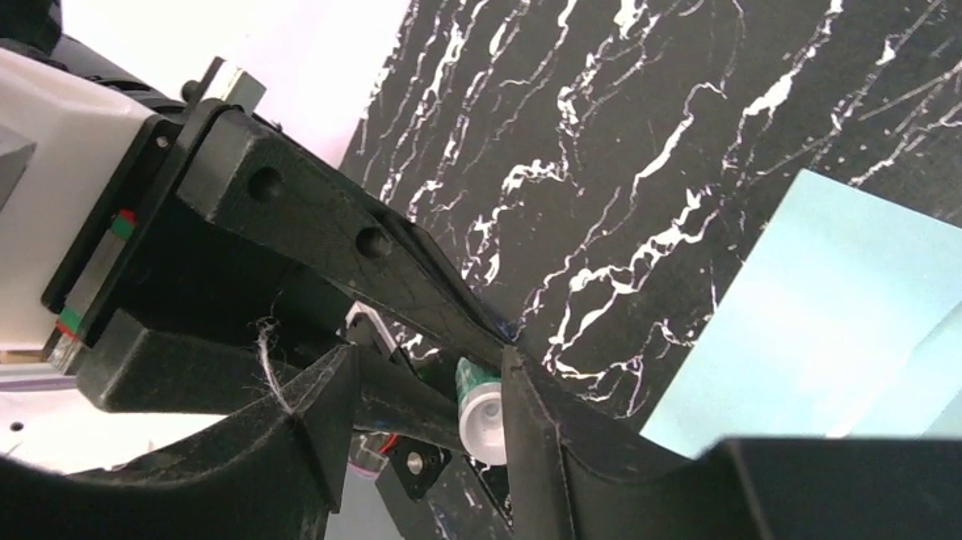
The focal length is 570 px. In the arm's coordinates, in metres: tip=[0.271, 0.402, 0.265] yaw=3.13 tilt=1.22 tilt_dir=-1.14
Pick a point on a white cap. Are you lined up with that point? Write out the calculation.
White cap: pixel (481, 409)
Going straight down, the gripper lands at: (480, 358)
Error right in the image ≈ 0.004 m
Error up in the image ≈ -0.014 m
Image right, in the arm's axes = (cos(yaw), sin(yaw)) = (cos(3.13), sin(3.13)) = (-1.000, 0.012)
Image up, in the arm's axes = (-sin(yaw), cos(yaw)) = (-0.012, -1.000)
Move = error right × image right + error up × image up = 0.004 × (-1.000, 0.012) + (-0.014) × (-0.012, -1.000) = (-0.004, 0.014) m
Target = tip + move = (0.271, 0.402) + (-0.004, 0.014) = (0.267, 0.416) m
Distance to move = √((-0.004)² + 0.014²) = 0.015 m
Lined up (within 0.02 m)? 0.015 < 0.02, so yes
